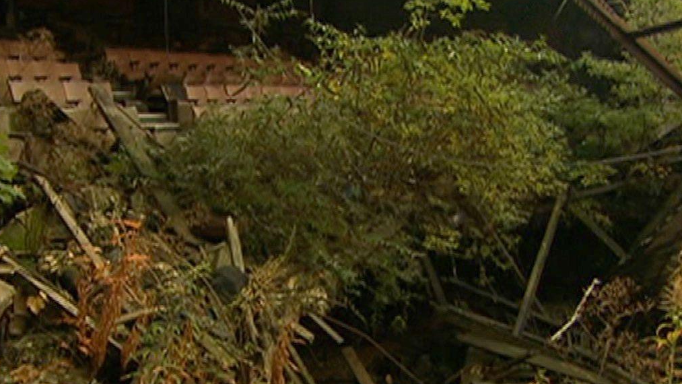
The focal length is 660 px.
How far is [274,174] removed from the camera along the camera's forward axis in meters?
5.97

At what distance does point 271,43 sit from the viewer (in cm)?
1376

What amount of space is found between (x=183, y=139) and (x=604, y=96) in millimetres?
5832

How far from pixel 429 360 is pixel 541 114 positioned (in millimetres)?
3149

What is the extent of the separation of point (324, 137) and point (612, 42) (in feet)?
22.7

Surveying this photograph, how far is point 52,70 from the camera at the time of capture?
8.17 m

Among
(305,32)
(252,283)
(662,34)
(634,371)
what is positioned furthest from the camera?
(305,32)

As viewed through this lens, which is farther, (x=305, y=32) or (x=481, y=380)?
(x=305, y=32)

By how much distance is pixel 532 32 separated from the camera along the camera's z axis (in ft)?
48.0

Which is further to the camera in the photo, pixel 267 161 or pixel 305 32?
pixel 305 32

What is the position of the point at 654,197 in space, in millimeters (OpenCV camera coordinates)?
(3607, 88, 8444)

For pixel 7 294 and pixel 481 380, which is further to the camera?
pixel 481 380

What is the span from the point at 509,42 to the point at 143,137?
3.69 metres

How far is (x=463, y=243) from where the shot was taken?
701 centimetres

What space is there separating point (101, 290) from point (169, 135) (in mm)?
3278

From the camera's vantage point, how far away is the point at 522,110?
6.88 meters

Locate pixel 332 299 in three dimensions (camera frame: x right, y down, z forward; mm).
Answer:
(-83, 864, 5320)

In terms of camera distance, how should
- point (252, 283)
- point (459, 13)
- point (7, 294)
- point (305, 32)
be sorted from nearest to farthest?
1. point (7, 294)
2. point (252, 283)
3. point (459, 13)
4. point (305, 32)

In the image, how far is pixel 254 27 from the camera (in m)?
6.87

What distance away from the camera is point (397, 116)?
243 inches

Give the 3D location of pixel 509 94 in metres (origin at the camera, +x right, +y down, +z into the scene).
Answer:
(1.56, -0.91, 6.64)

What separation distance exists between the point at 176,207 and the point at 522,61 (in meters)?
4.36

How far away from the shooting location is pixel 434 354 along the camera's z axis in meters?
6.64
